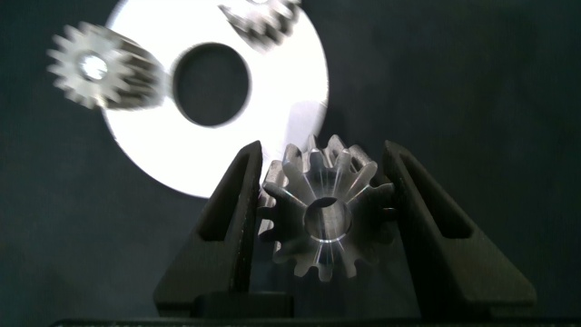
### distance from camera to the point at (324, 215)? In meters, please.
~0.103m

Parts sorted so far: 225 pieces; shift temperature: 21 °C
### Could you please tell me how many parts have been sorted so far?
225 pieces

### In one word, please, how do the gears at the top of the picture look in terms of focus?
Blurry

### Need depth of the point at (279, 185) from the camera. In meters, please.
~0.100m

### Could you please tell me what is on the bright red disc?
The disc is actually white, with gears at its edge.

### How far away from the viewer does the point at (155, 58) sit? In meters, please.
~0.176m

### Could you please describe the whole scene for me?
A dark two-fingered gripper is holding or closing around a silver metal gear with a round hole through its centre. Behind it, a white disc with a dark round centre lies on a dark surface, with two more metal gears at its edge. The background is mostly dark and plain.

